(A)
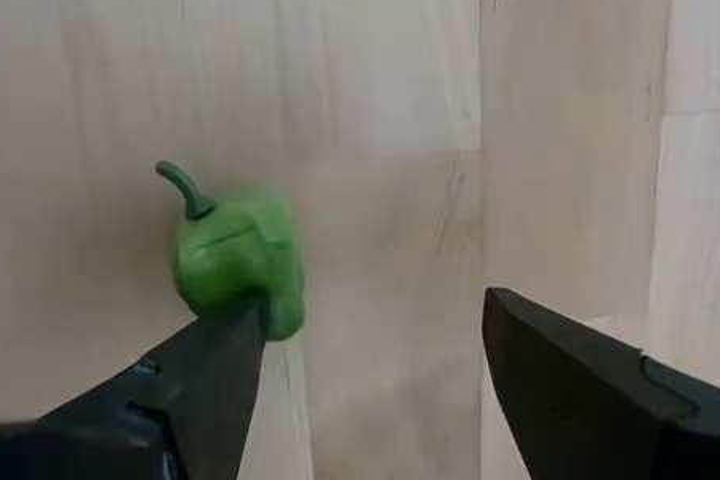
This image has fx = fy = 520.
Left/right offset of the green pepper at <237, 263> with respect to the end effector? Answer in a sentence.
I'd say 1.0 in to the left.
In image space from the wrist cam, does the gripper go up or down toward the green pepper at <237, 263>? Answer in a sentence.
The answer is up.
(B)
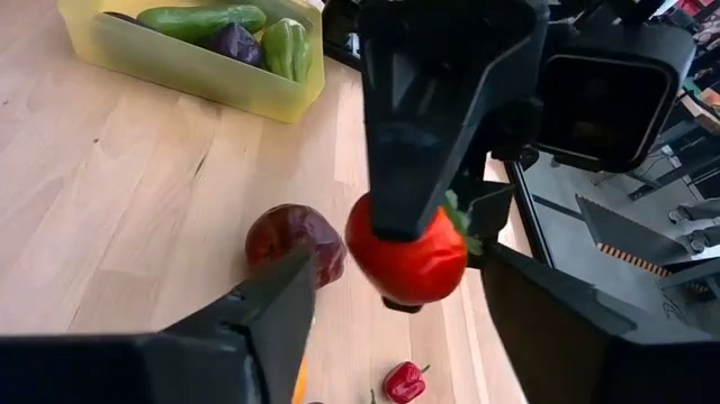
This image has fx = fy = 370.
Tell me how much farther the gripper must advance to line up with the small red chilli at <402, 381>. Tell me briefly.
5.9 in ahead.
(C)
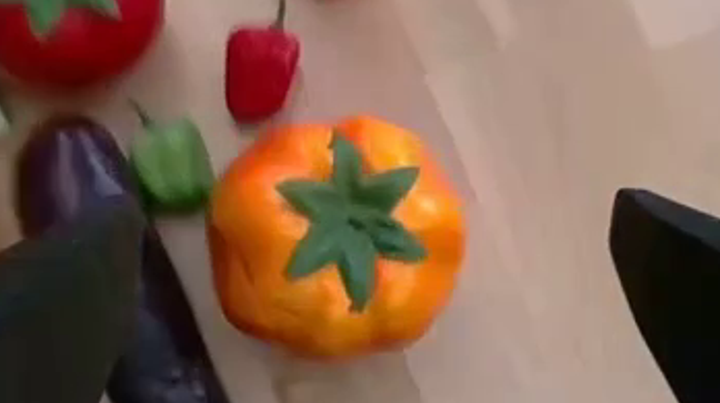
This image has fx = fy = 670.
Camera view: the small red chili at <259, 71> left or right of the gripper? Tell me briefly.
Left!
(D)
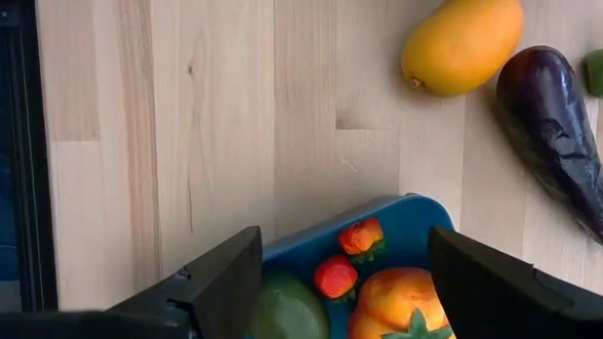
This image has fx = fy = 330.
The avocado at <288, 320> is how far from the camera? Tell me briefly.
Approximately 8.5 in.
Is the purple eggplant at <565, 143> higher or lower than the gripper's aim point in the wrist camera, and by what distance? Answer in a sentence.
It's 0.3 in up.
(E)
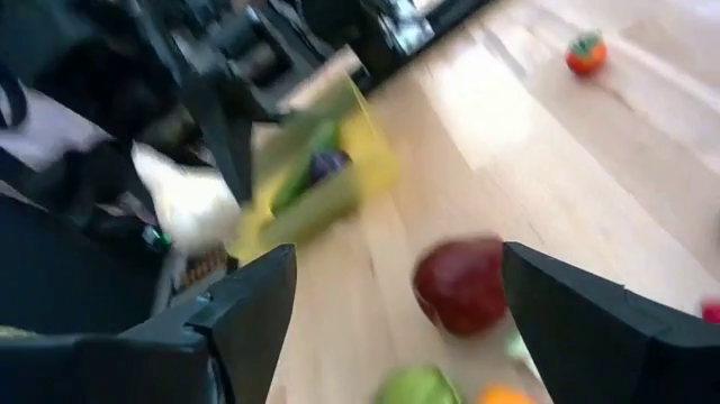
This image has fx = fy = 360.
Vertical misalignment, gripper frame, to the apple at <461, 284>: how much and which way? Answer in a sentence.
Shift 3.6 in down to line up.
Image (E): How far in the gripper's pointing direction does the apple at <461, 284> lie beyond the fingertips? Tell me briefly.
5.1 in or so.
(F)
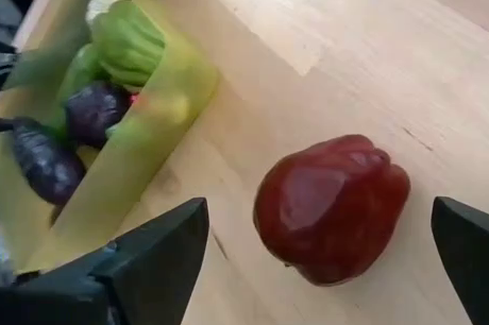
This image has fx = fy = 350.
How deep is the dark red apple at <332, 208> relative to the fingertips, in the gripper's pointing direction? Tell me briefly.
2.0 in from the fingertips.
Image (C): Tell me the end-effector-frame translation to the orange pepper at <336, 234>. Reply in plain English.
About 0.0 in to the left, 1.7 in down and 2.9 in forward.
